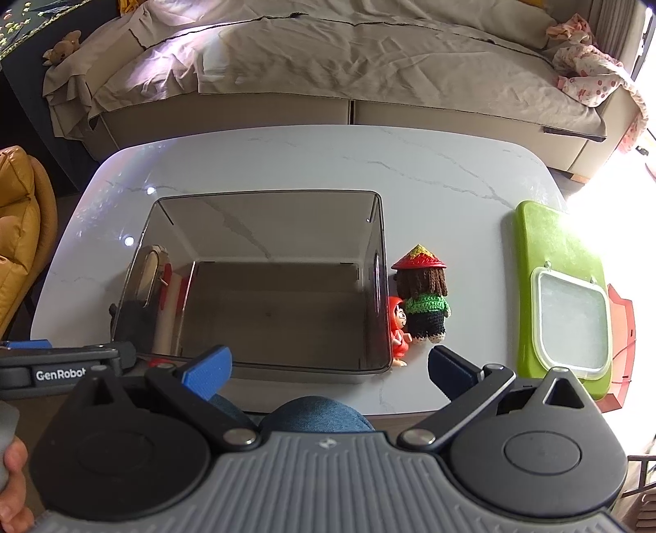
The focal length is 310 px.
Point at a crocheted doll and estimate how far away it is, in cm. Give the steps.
Location: (420, 276)
Edge pixels: (403, 299), (447, 289)
Size in pixels = sqrt((447 - 403)^2 + (299 - 289)^2) = 45 px
Real size: about 6.3 cm
Depth = focal length * real size / size in pixels = 310 * 6.3 / 45 = 43.4 cm
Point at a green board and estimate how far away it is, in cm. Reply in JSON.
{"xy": [545, 235], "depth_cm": 46.6}
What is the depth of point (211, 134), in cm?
64.0
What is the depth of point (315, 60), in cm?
81.7
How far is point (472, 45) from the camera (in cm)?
86.7
